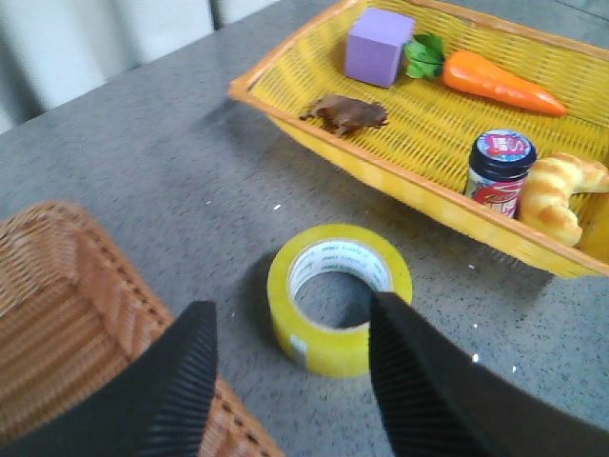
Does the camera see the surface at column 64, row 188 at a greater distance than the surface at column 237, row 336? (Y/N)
Y
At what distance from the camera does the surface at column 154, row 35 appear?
55.9 cm.
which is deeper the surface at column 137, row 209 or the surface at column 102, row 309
My answer is the surface at column 137, row 209.
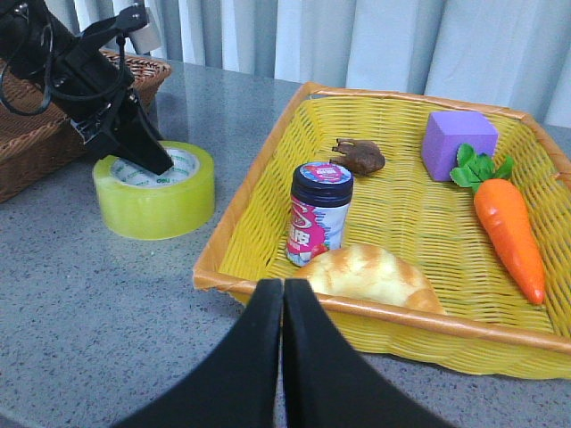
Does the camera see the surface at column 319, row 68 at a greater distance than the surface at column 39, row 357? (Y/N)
Y
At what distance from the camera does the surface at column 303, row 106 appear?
49.5 cm.
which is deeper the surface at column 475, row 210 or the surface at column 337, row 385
My answer is the surface at column 475, row 210.
